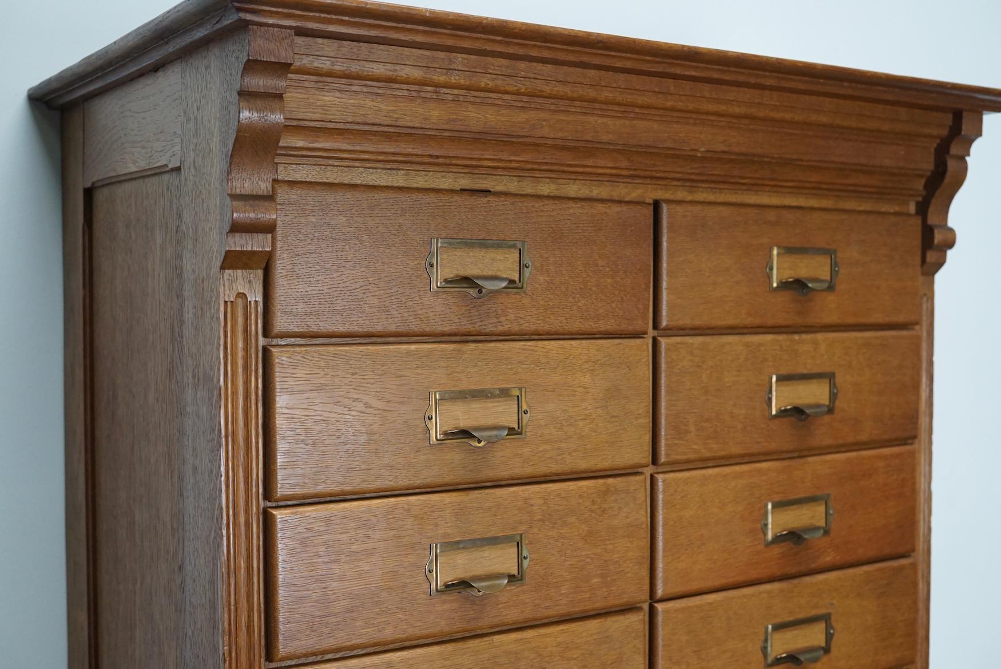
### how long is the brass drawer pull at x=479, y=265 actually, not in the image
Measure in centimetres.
It comes to about 8.9 centimetres.

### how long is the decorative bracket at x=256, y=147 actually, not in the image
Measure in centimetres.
It comes to about 18.7 centimetres.

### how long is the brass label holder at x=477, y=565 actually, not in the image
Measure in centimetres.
It comes to about 9.0 centimetres.

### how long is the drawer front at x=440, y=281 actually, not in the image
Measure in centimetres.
It comes to about 32.0 centimetres.

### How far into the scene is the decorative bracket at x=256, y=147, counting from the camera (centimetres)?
123.1 centimetres, roughly.

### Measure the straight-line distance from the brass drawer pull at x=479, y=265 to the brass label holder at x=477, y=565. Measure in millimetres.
About 256 millimetres apart.

